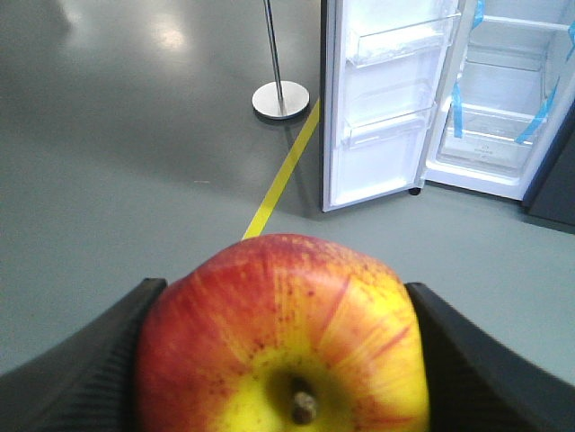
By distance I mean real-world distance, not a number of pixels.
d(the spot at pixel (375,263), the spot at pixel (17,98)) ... 2.7 metres
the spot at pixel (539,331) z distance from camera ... 1.3 metres
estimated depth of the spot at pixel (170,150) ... 2.0 metres
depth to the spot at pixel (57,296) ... 1.5 metres
